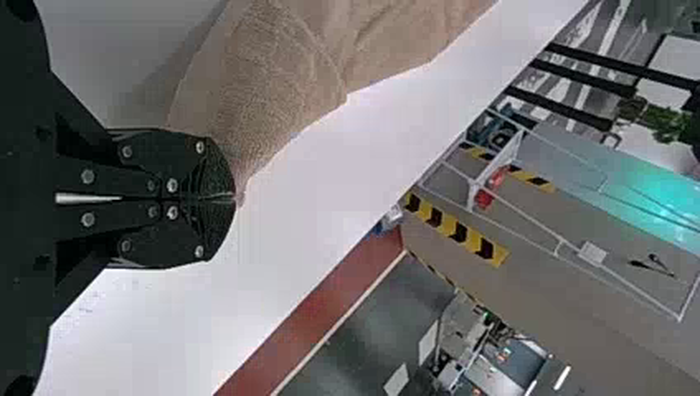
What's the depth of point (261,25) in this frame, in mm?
255 mm.
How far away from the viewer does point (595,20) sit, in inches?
154 in.
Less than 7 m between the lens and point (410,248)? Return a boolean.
True
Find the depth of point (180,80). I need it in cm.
27 cm.
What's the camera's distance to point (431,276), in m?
4.45 m.
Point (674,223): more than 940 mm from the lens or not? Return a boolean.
True
